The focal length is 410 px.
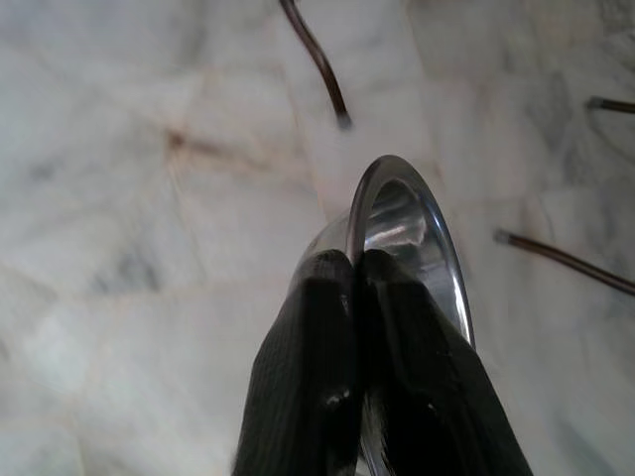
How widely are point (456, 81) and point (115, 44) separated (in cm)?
69.2

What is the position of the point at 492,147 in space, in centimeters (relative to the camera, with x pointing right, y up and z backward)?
(35.2, 18.7, -83.0)

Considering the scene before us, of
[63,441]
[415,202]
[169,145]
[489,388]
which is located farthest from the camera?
[169,145]

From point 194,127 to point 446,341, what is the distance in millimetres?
746

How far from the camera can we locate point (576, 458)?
0.769 m

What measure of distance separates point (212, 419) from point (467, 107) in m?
0.757

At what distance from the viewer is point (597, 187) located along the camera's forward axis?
86.2 cm

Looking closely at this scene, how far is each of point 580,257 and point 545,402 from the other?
301 mm

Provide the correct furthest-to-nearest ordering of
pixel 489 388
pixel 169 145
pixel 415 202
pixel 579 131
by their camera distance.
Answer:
1. pixel 579 131
2. pixel 169 145
3. pixel 415 202
4. pixel 489 388

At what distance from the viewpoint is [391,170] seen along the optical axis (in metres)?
0.139

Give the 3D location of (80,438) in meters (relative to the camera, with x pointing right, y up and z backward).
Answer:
(-0.345, -0.288, -0.571)

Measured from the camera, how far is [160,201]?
66.5 centimetres

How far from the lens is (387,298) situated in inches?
2.76

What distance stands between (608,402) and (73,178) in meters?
1.073

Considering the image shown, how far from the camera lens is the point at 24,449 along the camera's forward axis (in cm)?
55.5

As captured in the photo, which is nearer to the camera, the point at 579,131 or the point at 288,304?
the point at 288,304

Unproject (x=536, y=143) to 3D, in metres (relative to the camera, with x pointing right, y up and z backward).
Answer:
(0.453, 0.200, -0.849)

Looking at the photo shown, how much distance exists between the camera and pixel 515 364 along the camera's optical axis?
0.770 m

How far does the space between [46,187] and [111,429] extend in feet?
1.275

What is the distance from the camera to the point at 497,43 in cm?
87.9

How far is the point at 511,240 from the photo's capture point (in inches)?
30.52

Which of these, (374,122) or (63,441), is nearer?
(63,441)

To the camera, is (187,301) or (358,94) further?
(358,94)
